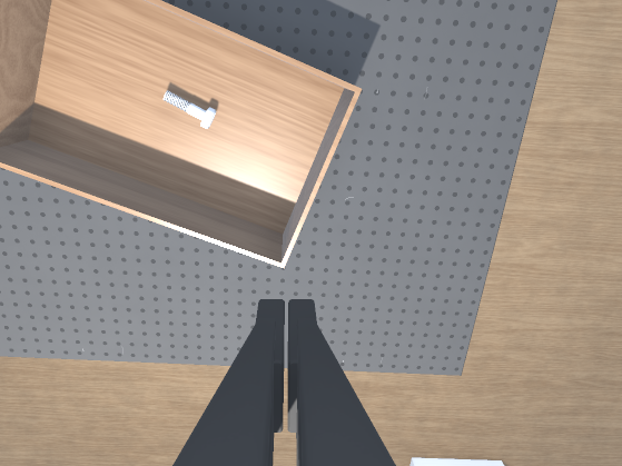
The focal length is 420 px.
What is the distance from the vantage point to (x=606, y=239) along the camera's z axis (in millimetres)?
1234

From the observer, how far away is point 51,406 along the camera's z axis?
1370mm

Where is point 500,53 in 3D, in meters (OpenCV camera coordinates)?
(0.171, -0.162, 0.385)

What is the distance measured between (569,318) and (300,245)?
4.031ft

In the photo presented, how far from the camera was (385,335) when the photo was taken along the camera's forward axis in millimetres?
490

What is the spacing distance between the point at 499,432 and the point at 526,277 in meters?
0.61

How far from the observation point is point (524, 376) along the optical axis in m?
1.40

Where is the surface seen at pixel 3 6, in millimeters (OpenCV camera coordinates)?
(-222, -164, 297)

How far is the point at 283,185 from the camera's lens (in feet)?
1.37

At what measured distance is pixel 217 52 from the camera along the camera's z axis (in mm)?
370

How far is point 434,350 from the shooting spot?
501 millimetres

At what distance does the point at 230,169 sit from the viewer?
1.340 feet

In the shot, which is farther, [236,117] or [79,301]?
[79,301]

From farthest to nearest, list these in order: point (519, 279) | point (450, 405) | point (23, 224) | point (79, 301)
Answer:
1. point (450, 405)
2. point (519, 279)
3. point (79, 301)
4. point (23, 224)

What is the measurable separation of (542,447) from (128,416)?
4.799 feet

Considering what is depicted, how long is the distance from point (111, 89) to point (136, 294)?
0.21 metres

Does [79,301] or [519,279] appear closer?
[79,301]
